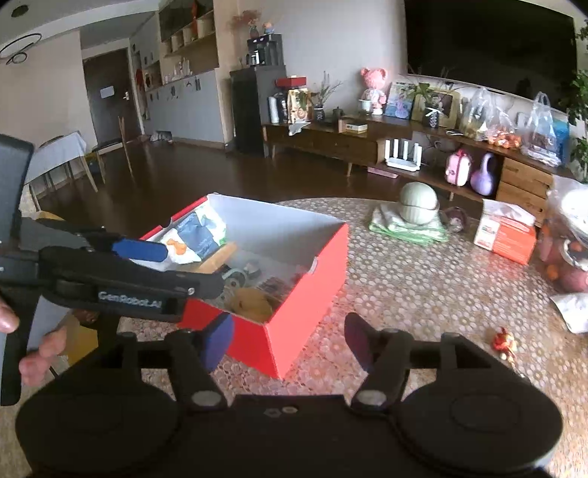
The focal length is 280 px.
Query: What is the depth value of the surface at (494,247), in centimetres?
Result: ~46.3 cm
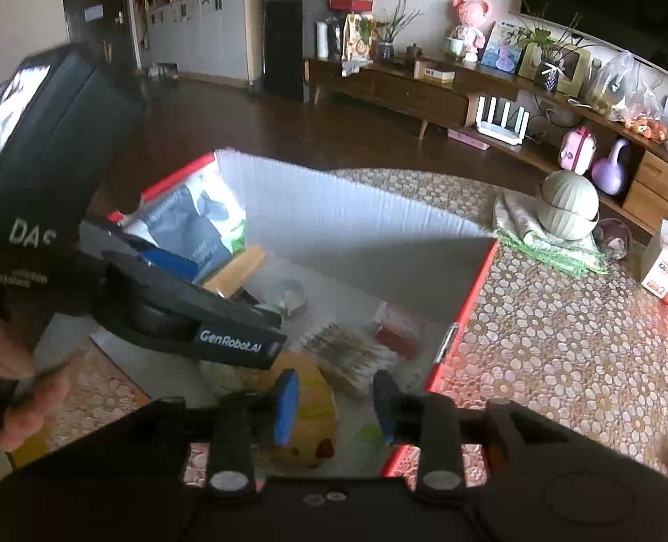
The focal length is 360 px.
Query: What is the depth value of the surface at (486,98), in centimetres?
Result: ~153.5 cm
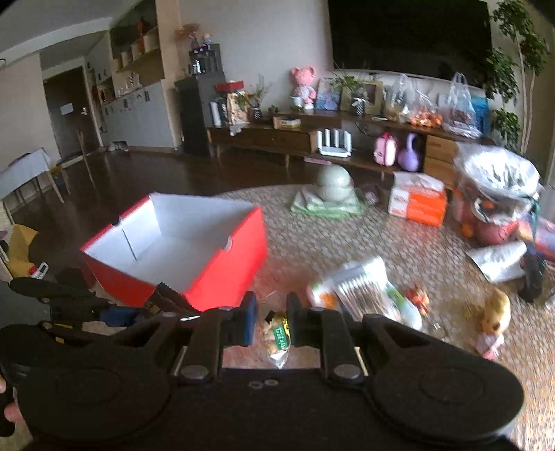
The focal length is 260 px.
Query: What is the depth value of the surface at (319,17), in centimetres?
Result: ~146.1 cm
